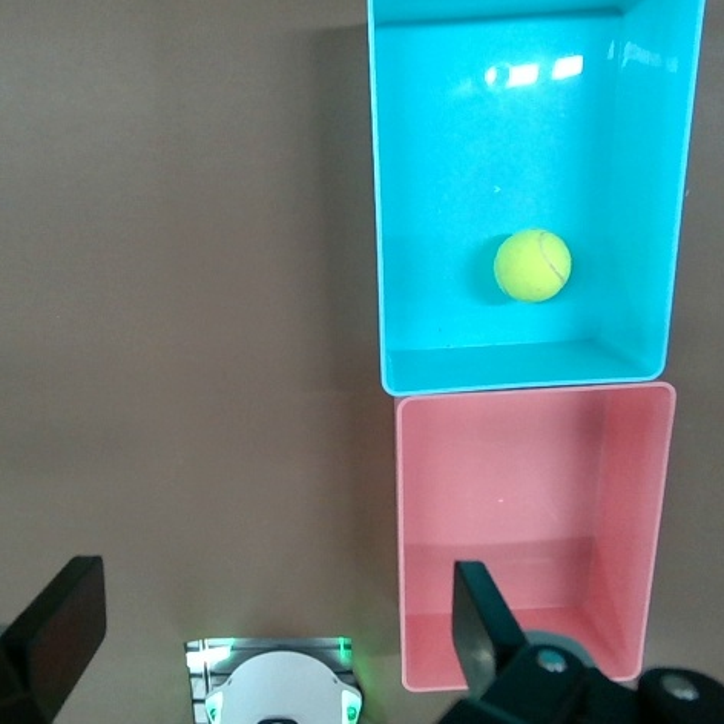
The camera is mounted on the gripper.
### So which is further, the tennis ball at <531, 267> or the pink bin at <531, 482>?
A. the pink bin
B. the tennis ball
A

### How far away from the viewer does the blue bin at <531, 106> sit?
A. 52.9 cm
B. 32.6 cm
A

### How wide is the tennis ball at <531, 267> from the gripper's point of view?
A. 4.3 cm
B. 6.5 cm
B

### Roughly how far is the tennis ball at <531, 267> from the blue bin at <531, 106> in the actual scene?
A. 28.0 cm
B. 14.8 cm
B

